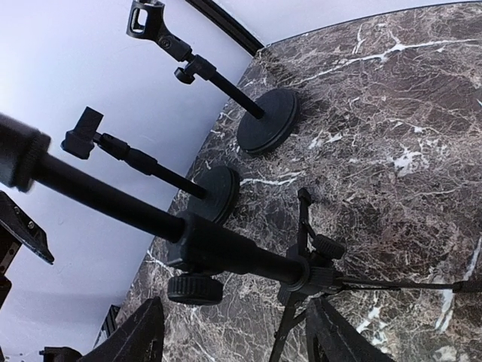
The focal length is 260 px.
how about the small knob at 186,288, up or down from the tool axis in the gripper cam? Up
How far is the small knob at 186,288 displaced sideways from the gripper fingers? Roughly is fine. 2 centimeters to the left
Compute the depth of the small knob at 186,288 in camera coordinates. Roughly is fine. 9 centimeters
